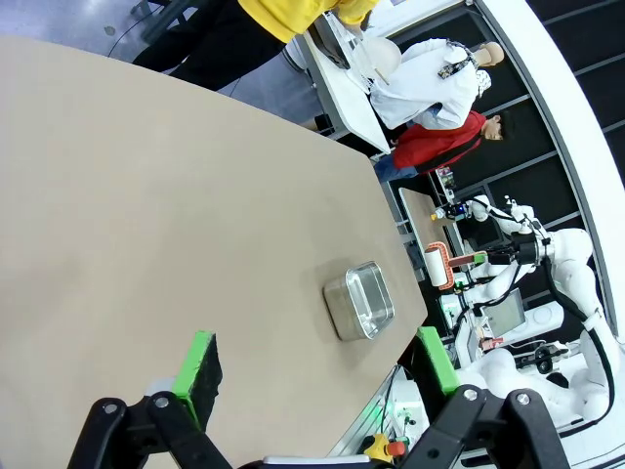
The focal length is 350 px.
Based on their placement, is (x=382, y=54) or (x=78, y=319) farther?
(x=382, y=54)

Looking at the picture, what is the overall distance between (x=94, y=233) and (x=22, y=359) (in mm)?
137

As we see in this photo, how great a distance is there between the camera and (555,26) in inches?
111.21

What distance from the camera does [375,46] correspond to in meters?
1.535

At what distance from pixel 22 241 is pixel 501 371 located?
103.1 centimetres

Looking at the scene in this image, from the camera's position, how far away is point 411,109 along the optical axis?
188.4cm

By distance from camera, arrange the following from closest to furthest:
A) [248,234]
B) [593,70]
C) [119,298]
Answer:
[119,298], [248,234], [593,70]

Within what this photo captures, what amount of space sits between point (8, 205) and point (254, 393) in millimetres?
327

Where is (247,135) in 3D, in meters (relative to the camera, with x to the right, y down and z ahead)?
(-0.108, -0.177, 0.579)

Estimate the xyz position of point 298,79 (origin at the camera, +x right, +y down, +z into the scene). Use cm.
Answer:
(-12.5, -152.8, 315.5)

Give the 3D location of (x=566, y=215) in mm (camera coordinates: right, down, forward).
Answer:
(2959, -283, 3361)

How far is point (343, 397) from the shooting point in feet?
1.767

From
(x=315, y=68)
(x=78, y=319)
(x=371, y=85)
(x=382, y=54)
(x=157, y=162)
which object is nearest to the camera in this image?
(x=78, y=319)

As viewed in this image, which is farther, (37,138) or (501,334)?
(501,334)

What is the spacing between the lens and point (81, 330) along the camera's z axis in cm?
24.6

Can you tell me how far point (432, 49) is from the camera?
176.8 centimetres

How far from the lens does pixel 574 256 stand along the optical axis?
0.744m

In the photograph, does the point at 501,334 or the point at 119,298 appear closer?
the point at 119,298

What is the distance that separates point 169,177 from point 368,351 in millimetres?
494

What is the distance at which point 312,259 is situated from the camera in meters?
0.622

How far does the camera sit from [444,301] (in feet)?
6.670

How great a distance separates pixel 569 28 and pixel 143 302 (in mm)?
4665

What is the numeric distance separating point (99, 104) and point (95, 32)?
1507 millimetres
